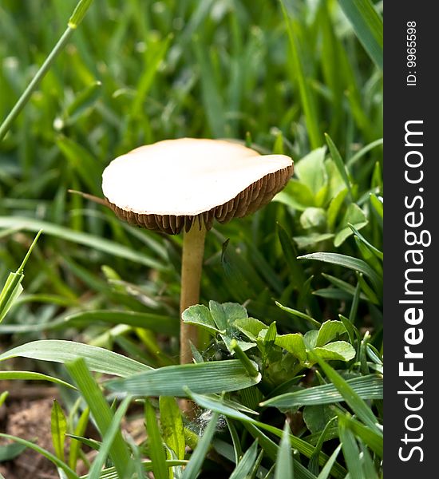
1. Give an estimate of the distance between the mushroom at (191, 197) and the green grass blade at (269, 428). Use inches. Round it. Digits only.
2
2. which is nearer, the green grass blade at (269, 428) or the mushroom stem
green grass blade
3. Given the spot at (243, 326) and the spot at (102, 225), return the one closer to the camera.
spot at (243, 326)
4. Say the depth of the mushroom. Use inches. Round it. Digits only.
8
5. How far is the mushroom stem at (191, 287) to the spot at (243, 326), in inches? Round it. Digits only.
1
6. Guess how far the spot at (185, 173) is from the lens. Use inches. Round it. Digits only.
9
7. Please tell me the depth of the spot at (213, 354) as seen from the camera. Use inches. Round it. Digits only.
9
